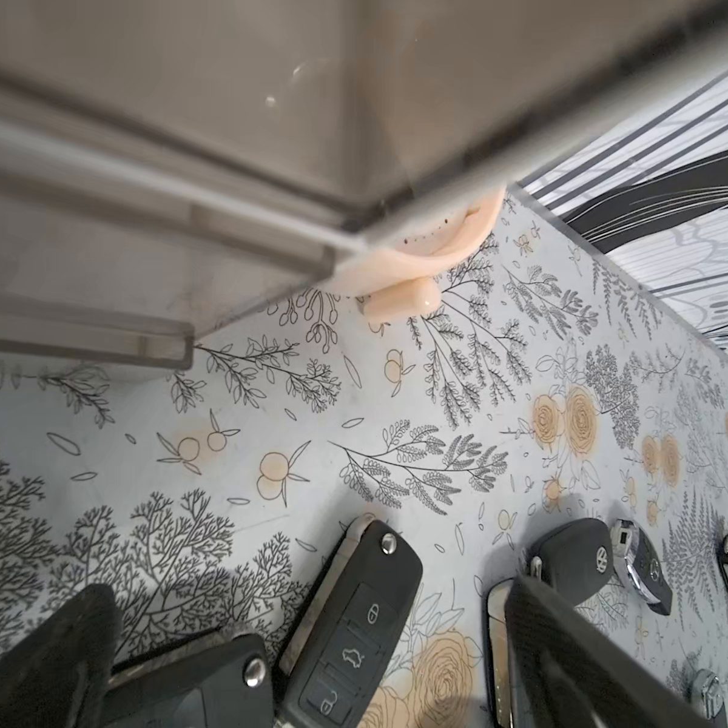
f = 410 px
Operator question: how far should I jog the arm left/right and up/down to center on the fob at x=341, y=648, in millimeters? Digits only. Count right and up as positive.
(11, -45)
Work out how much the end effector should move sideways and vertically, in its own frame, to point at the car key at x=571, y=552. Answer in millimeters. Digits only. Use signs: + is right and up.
(138, -88)
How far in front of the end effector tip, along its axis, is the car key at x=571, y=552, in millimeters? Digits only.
87
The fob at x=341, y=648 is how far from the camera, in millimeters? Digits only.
130
